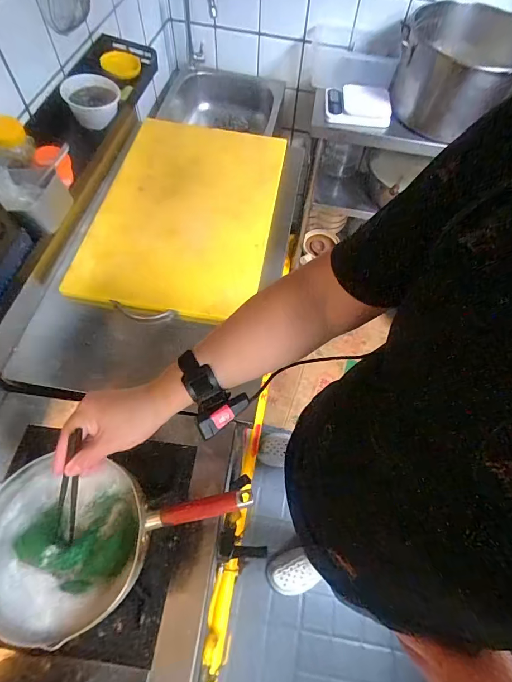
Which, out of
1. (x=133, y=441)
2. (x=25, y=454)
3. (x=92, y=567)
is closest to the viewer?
(x=133, y=441)

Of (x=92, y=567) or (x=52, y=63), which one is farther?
(x=52, y=63)

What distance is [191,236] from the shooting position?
0.889 meters

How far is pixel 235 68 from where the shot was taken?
4.085 feet

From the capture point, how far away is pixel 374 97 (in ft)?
3.531

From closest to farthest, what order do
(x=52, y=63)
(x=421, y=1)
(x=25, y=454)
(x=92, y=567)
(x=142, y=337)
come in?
(x=92, y=567)
(x=25, y=454)
(x=142, y=337)
(x=52, y=63)
(x=421, y=1)

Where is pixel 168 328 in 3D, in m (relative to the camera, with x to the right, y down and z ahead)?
(-0.177, -0.026, 0.765)

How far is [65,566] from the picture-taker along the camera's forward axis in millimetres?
515

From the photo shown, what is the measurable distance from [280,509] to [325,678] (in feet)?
1.565

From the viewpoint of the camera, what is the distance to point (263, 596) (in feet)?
3.868

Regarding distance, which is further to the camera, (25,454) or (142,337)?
(142,337)

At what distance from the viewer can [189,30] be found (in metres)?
1.206

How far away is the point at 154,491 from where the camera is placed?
598mm

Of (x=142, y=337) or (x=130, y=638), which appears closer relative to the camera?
(x=130, y=638)

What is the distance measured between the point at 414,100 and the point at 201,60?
2.278 feet

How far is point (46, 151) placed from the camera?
671 millimetres

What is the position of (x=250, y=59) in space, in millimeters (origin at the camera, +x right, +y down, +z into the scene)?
(-16, -933, 1238)

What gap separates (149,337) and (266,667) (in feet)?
3.551

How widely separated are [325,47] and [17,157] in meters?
1.010

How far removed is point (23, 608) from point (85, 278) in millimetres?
560

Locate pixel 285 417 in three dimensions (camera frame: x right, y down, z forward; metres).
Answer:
(0.117, 0.296, 1.437)

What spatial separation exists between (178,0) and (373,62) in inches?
24.51

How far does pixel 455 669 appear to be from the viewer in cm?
36.8
